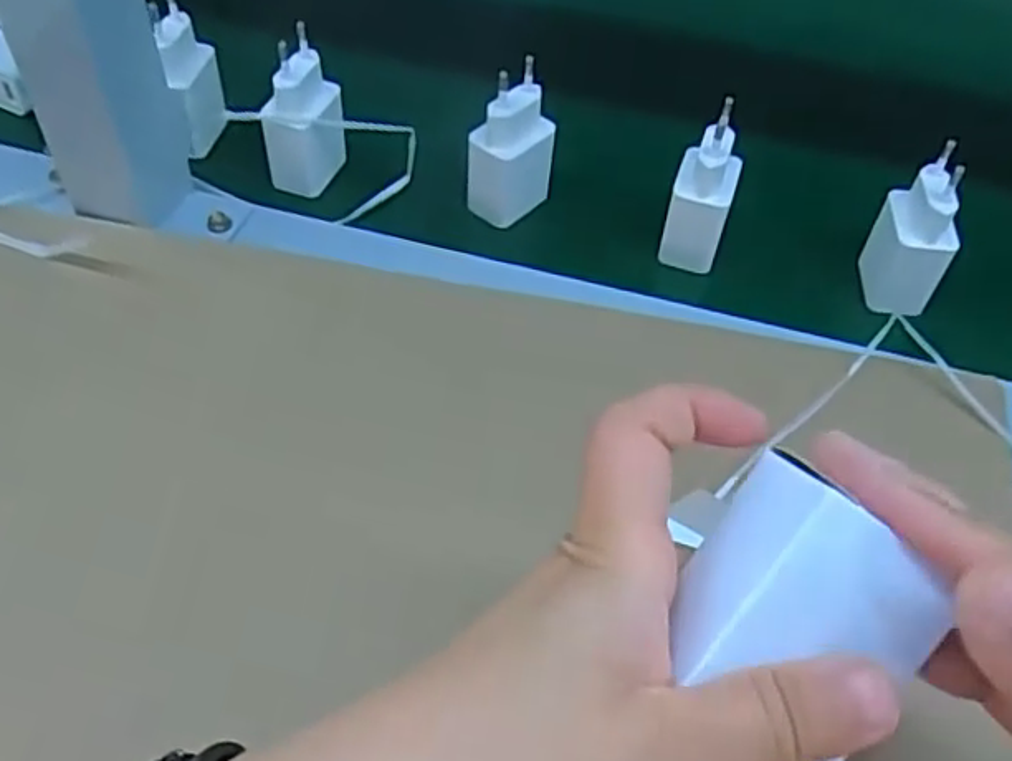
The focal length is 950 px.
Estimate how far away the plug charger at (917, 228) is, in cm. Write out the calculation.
Endpoints: (954, 140), (875, 312)
True span ≈ 8.8 cm
Apparent span = √((954 − 875)² + (312 − 140)²) = 189 px
Depth = focal length × true span / apparent span = 950 × 8.8 / 189 = 44.2 cm
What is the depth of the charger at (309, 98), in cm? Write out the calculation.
Endpoints: (298, 21), (314, 198)
True span ≈ 8.9 cm
Apparent span = √((314 − 298)² + (198 − 21)²) = 178 px
Depth = focal length × true span / apparent span = 950 × 8.9 / 178 = 47.5 cm
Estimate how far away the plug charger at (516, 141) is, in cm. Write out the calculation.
Endpoints: (526, 55), (522, 218)
True span ≈ 8.0 cm
Apparent span = √((526 − 522)² + (218 − 55)²) = 163 px
Depth = focal length × true span / apparent span = 950 × 8.0 / 163 = 46.6 cm
